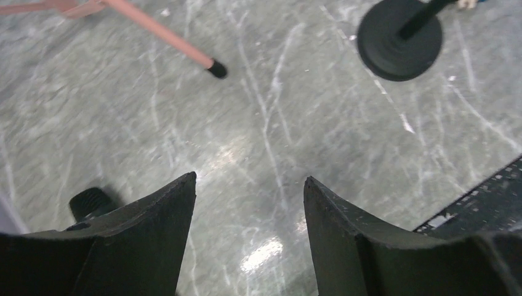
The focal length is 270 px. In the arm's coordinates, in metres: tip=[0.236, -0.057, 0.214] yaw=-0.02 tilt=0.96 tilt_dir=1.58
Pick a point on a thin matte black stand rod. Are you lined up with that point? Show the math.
Thin matte black stand rod: at (417, 21)
Where the gripper would land if lowered vertically: (262, 173)
Gap right in the picture ≈ 0.178 m
Gap up in the picture ≈ 0.177 m
Picture right, in the arm's axes = (cos(yaw), sin(yaw)) = (cos(-0.02), sin(-0.02)) = (1.000, -0.020)
Picture up, in the arm's axes = (-sin(yaw), cos(yaw)) = (0.020, 1.000)
Move = gap right * picture right + gap up * picture up = 0.178 * (1.000, -0.020) + 0.177 * (0.020, 1.000) = (0.182, 0.173) m
Target = tip + move = (0.236, -0.057) + (0.182, 0.173) = (0.418, 0.116) m
Length of the move = sqrt(0.182^2 + 0.173^2) = 0.251 m
Lined up (within 0.02 m)? 0.251 >= 0.02, so no
